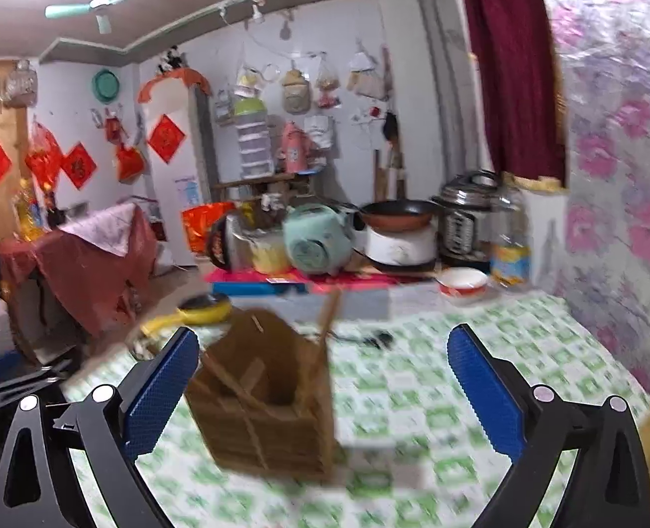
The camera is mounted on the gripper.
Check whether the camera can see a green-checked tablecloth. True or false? True.
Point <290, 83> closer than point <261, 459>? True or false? False.
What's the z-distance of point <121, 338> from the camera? The depth of point <121, 338> is 1572 millimetres.
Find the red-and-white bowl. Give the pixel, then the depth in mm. <463, 279>, 680 millimetres
